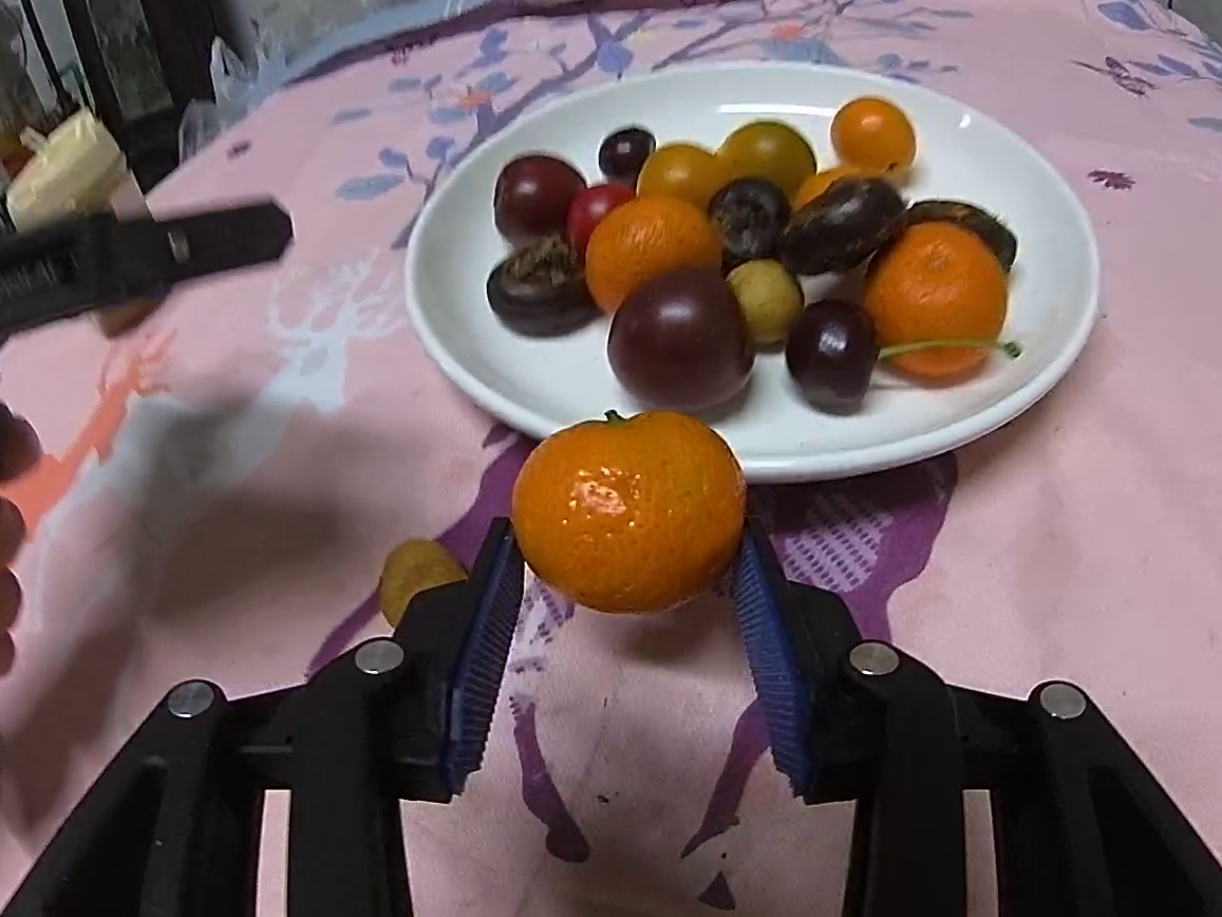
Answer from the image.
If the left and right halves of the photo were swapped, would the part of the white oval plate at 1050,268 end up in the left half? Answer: yes
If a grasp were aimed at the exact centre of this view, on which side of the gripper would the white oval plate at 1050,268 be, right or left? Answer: right
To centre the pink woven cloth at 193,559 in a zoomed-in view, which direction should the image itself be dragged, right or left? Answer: right
